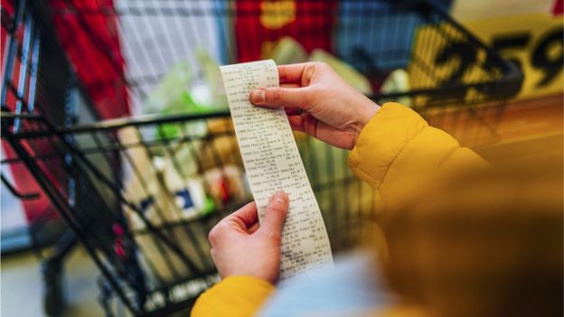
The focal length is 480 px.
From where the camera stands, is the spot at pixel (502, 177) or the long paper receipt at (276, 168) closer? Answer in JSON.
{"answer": "spot at pixel (502, 177)"}
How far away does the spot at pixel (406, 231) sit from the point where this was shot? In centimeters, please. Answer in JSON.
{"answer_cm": 43.8}
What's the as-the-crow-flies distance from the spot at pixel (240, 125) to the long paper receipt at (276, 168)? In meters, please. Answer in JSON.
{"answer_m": 0.076}
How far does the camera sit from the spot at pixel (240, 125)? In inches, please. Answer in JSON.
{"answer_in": 25.9}
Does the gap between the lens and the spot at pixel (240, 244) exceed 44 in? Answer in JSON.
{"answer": false}
